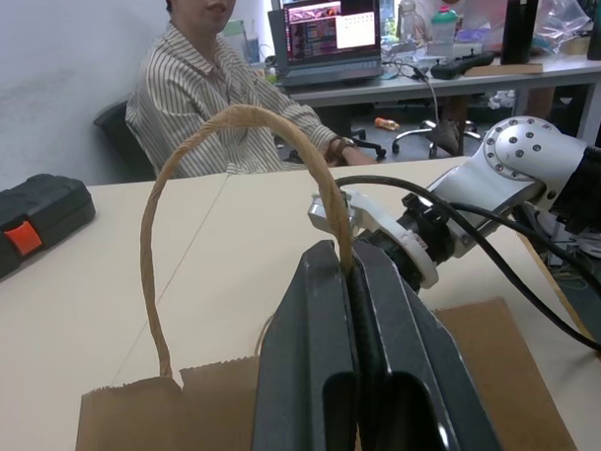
Give the depth of the point at (221, 14) relative to the camera.
A) 20 inches
B) 40 inches
C) 79 inches

B) 40 inches

quick q: the point at (3, 210) farther from cam than the point at (378, 3)?
A) Yes
B) No

B) No

Please report the distance between the lens and the point at (145, 113).
A) 40 inches
B) 84 inches

A) 40 inches

Do you think the point at (7, 232) or the point at (338, 321) is closer to the camera?
A) the point at (338, 321)
B) the point at (7, 232)

A) the point at (338, 321)

For this image, determine the depth of the point at (392, 316).
A) 3 inches
B) 1 inch

A) 3 inches

how far apart the point at (221, 14) and the point at (7, 232)
A) 20 inches
B) 30 inches

B) 30 inches

Checking: how far is the point at (3, 210) from the point at (378, 3)?
A) 28 inches
B) 52 inches

B) 52 inches

